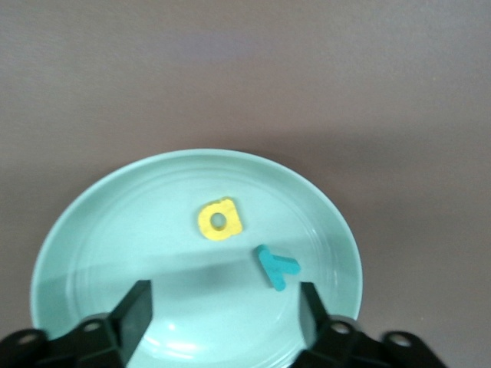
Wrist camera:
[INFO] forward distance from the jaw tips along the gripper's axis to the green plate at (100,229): 2 centimeters
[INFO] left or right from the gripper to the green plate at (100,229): left
